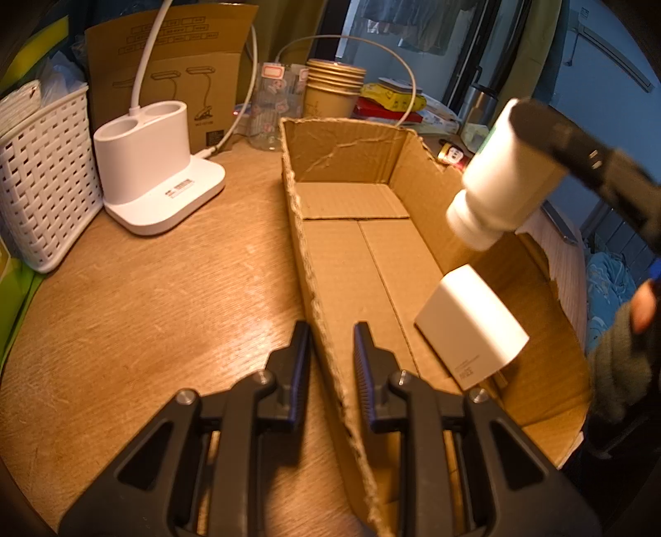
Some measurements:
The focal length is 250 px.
**Question:** Let me know the depth of the surface at [169, 110]. Use inches. Answer in a sentence.
**Answer:** The surface at [169, 110] sits about 6.4 inches away.

**Question:** When you look at this photo, can you tell me which of the two, the surface at [255, 258] or the surface at [349, 177], is positioned farther away from the camera that took it? Answer in a sentence.
**Answer:** The surface at [349, 177] is more distant.

**Question:** distance camera the surface at [435, 353]
Use inches. Tell me briefly.
**Answer:** About 5.6 inches from the camera.

